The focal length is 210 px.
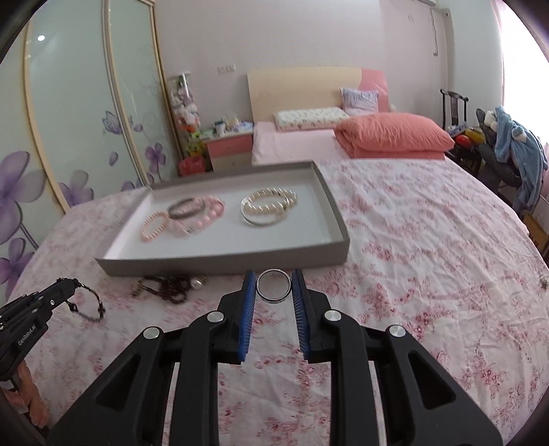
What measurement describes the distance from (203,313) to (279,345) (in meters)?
0.08

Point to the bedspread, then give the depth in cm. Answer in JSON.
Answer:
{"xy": [430, 257], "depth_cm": 20.3}

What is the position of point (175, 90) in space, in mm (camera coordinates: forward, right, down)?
(1634, -969, -1305)

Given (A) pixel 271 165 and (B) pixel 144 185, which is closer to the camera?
(A) pixel 271 165

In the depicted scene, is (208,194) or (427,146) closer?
(208,194)

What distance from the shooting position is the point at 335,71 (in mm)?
1703

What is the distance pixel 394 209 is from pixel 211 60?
2.25m

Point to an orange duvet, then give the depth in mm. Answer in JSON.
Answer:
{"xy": [392, 136], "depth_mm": 961}

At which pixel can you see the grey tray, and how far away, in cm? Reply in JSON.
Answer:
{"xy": [223, 262], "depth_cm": 20.8}

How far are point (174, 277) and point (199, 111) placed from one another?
7.353 feet

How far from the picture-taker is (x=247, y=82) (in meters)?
1.81

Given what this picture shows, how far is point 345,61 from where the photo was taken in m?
1.67

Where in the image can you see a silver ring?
[273, 290]

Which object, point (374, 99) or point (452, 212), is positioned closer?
point (452, 212)

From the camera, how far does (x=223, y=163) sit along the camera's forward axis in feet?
6.50

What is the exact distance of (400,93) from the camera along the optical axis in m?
1.84

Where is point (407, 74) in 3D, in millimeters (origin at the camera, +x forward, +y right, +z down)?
(1678, 1580, -1761)

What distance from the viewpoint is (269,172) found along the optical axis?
37.0 cm

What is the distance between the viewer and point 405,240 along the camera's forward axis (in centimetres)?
23.1

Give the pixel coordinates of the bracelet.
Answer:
[89,307]

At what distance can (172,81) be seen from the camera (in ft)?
5.27

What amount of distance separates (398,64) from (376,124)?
5.417 feet
